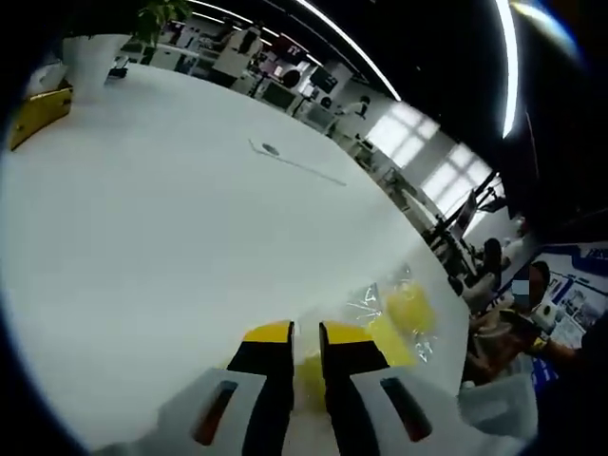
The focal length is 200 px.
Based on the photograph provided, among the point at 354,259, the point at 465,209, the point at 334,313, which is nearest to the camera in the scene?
the point at 334,313

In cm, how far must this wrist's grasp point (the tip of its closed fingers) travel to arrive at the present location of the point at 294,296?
5.5

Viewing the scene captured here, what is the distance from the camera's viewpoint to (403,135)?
4.429 metres

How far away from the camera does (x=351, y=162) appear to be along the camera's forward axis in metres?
0.934

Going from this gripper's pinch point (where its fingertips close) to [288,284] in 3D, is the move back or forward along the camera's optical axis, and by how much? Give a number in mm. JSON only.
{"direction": "forward", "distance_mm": 59}

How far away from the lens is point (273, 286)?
0.171 metres

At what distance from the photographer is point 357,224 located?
0.396 m

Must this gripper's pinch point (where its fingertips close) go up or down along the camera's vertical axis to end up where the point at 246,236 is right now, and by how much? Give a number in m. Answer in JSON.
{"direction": "up", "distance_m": 0.043}

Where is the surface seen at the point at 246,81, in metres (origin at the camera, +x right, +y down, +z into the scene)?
(-0.838, -2.008, 2.121)

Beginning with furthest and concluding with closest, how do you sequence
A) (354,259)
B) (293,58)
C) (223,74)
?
(293,58) > (223,74) > (354,259)

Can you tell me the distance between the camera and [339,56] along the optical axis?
14.499ft

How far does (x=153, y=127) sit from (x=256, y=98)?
2.319 meters

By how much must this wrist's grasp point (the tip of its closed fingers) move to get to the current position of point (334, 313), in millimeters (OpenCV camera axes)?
(30, 36, 66)

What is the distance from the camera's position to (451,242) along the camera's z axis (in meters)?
0.751

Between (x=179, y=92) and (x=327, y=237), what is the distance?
0.509 metres

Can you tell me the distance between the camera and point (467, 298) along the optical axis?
1188mm

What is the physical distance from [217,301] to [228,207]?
0.109 metres

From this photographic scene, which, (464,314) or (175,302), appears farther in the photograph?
(464,314)

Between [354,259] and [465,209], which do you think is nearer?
[354,259]

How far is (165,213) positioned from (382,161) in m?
5.009

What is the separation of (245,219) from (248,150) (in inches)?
7.28

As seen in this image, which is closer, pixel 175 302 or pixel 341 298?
pixel 175 302

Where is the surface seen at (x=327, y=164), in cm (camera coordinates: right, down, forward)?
(5.9, -19.2, 58.8)

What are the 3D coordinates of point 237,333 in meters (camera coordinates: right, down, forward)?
(-0.049, 0.074, 0.121)

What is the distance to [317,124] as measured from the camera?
9.478ft

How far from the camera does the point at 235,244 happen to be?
177 mm

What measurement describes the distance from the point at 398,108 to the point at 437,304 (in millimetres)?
5768
